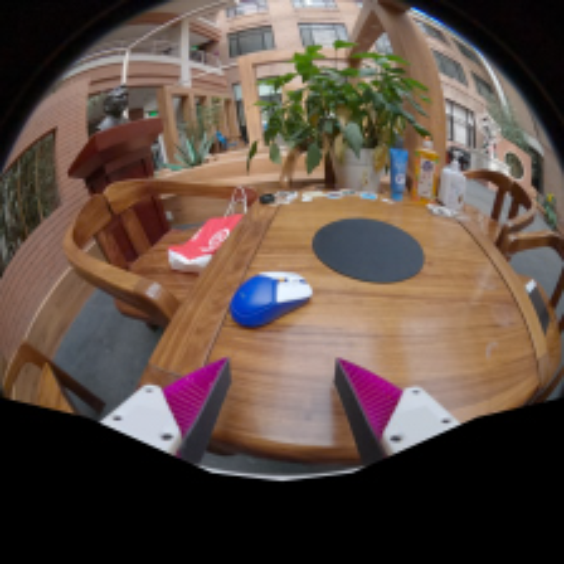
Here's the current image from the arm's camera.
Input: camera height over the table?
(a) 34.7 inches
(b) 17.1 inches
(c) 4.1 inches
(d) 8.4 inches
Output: d
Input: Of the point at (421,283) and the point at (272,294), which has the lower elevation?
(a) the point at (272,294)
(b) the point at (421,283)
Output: b
